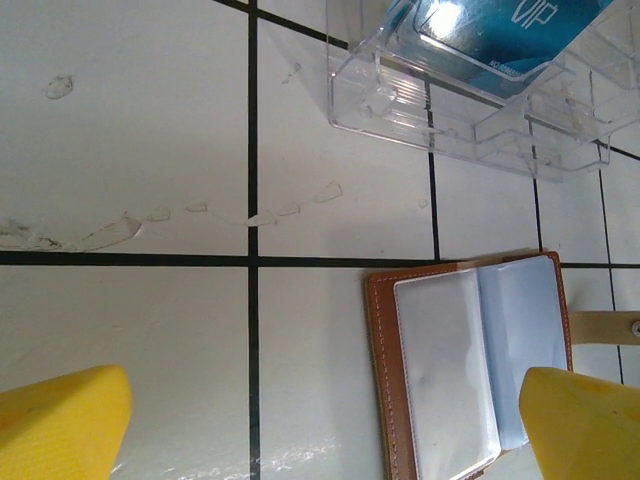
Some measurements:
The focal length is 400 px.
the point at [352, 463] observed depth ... 15.9 centimetres
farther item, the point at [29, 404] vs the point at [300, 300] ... The point at [300, 300]
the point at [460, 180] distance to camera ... 21.6 centimetres
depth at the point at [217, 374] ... 13.4 centimetres
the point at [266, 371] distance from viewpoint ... 14.4 centimetres
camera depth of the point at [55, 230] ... 11.3 centimetres
